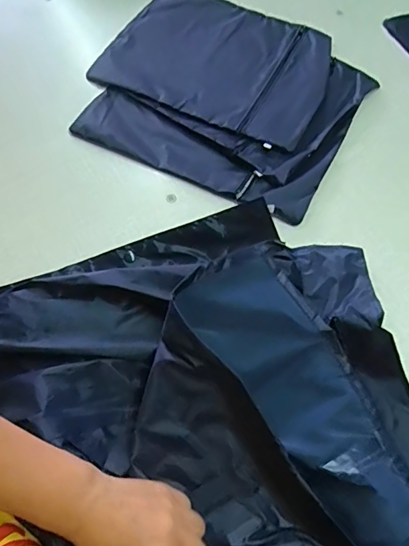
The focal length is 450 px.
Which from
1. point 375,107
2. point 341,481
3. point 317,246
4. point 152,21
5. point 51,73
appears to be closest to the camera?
point 341,481

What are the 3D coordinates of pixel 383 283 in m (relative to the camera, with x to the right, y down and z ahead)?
(0.215, 0.013, 0.542)

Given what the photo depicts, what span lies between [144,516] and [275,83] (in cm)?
61.3

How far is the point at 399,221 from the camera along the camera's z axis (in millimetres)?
588

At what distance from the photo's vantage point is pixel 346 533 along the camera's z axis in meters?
0.375

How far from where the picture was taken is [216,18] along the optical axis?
0.767 m

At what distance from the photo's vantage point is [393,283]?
544 millimetres

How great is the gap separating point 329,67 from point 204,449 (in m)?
0.607

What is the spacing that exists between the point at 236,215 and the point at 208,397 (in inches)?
8.71

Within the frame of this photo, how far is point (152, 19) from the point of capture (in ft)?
2.483

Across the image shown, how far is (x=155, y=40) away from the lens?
73.6cm

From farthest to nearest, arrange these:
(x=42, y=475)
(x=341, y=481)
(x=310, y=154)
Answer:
(x=310, y=154) > (x=341, y=481) > (x=42, y=475)

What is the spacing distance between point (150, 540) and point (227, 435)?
0.119 m

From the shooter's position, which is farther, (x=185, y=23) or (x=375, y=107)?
(x=185, y=23)

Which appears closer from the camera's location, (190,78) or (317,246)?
(317,246)

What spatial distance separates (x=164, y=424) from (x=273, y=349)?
0.130 metres

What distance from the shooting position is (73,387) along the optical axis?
40.8 cm

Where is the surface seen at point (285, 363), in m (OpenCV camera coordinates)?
(0.081, 0.091, 0.445)

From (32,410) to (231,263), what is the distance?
0.244 m

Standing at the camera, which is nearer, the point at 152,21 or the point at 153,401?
the point at 153,401

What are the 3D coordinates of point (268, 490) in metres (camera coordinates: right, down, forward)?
(0.060, 0.206, 0.415)

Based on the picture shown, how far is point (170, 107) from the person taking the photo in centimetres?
65.6

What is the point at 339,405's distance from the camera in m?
0.421
